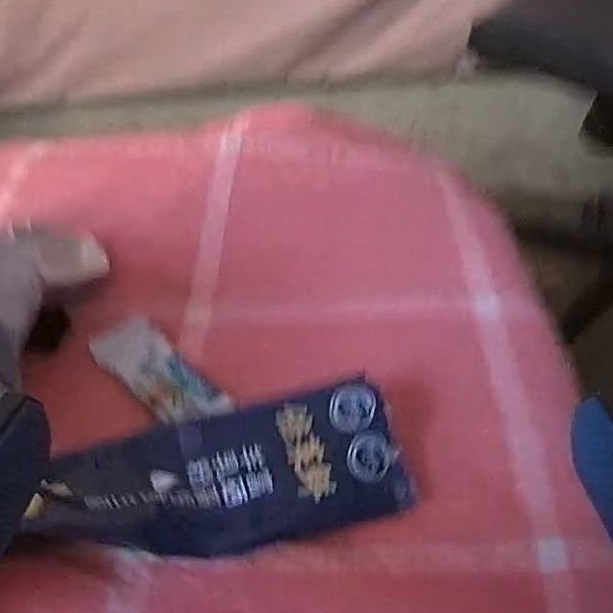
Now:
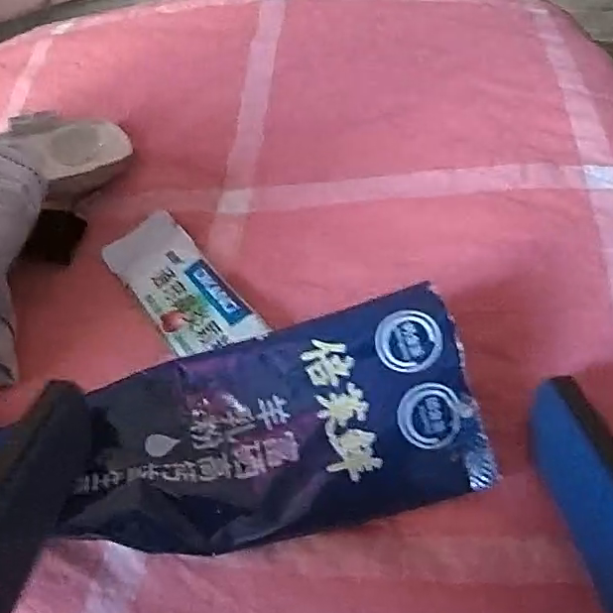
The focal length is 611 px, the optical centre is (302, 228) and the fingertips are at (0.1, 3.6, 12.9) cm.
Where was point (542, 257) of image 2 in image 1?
[442, 362]
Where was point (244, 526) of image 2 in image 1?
[234, 537]
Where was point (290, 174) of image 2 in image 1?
[244, 294]
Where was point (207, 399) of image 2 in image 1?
[199, 447]
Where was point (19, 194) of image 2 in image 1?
[27, 287]
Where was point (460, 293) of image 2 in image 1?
[382, 383]
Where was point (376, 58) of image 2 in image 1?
[312, 206]
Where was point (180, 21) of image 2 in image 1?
[146, 157]
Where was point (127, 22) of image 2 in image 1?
[99, 152]
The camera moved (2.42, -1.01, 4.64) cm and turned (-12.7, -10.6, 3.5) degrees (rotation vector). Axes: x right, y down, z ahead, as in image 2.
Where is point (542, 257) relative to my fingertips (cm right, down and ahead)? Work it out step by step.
Same point in image 1: (442, 362)
Lens distortion: too large to triangulate
Depth ~ 13.8 cm
Right of the camera ~ 5.7 cm
Down from the camera ~ 0.7 cm
From the fingertips = (right, down, depth) - fingertips = (5.7, 0.7, 13.8) - (0.1, 3.6, 12.9) = (5.6, -2.9, 0.9) cm
If I closed now, would that point be between the fingertips? no
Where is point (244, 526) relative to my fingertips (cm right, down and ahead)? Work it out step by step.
Same point in image 1: (234, 537)
Lens distortion: too large to triangulate
Depth ~ 10.1 cm
Right of the camera ~ -1.1 cm
Down from the camera ~ 5.4 cm
From the fingertips = (right, down, depth) - fingertips = (-1.1, 5.4, 10.1) - (0.1, 3.6, 12.9) = (-1.2, 1.8, -2.8) cm
If I closed now, would that point be between the fingertips? maybe
